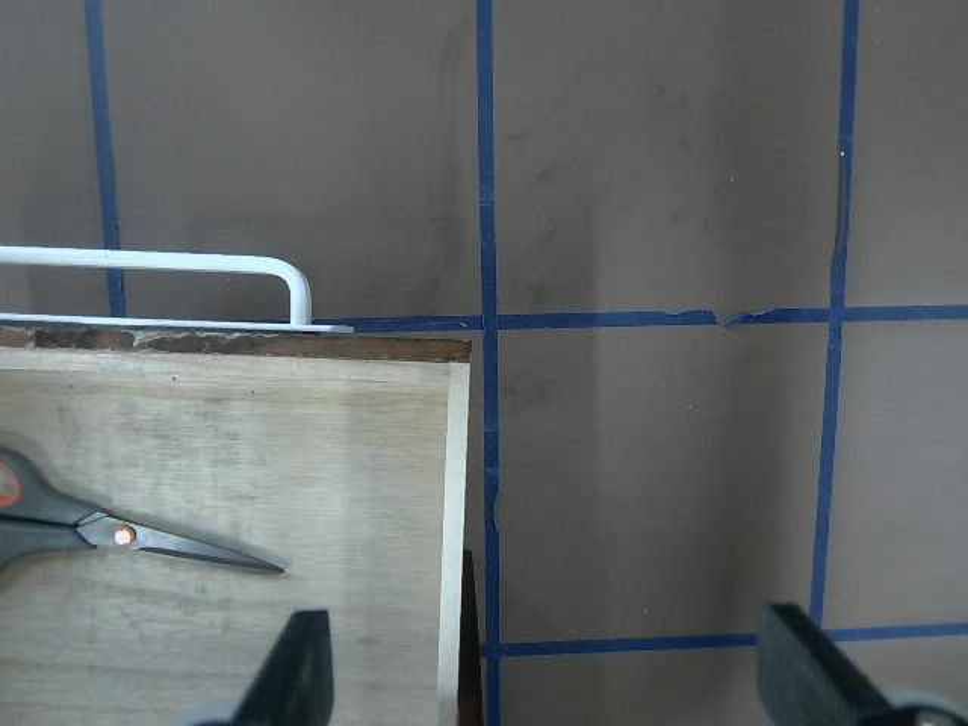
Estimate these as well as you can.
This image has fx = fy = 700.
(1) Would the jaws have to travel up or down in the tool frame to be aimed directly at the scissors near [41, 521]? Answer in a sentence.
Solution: In the gripper's own frame, the vertical direction toward the scissors near [41, 521] is down.
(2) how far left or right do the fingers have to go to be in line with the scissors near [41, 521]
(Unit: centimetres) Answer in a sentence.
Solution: The side-to-side move that centers the gripper on the scissors near [41, 521] is 23.7 centimetres left.
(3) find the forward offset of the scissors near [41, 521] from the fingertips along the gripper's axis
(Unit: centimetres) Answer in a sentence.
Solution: The scissors near [41, 521] lies ahead of the gripper tips, along the gripper axis, by 18.5 centimetres.
